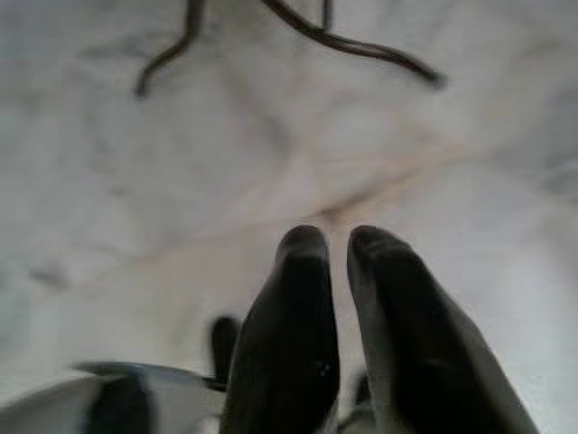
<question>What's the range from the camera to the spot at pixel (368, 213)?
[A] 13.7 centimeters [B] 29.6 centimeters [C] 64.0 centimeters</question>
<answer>[C] 64.0 centimeters</answer>
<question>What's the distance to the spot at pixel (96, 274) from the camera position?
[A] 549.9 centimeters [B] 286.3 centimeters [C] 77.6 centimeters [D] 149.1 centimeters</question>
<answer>[C] 77.6 centimeters</answer>
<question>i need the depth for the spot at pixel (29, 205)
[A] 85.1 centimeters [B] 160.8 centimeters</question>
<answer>[A] 85.1 centimeters</answer>
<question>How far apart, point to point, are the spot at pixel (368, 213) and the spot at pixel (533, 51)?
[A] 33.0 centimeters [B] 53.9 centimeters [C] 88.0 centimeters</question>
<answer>[B] 53.9 centimeters</answer>
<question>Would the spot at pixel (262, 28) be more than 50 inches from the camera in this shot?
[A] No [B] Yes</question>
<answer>[A] No</answer>
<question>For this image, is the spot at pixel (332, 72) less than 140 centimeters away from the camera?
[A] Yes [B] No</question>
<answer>[A] Yes</answer>
